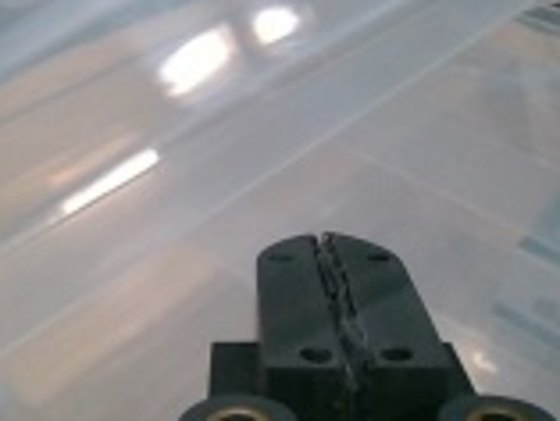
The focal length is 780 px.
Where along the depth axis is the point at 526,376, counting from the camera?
It's 30.3 cm away.
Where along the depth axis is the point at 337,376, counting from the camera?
It's 8.1 cm away.
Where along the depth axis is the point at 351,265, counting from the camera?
It's 11.7 cm away.
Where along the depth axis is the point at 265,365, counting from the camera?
It's 8.2 cm away.
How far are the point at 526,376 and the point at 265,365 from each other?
Approximately 24.6 cm.
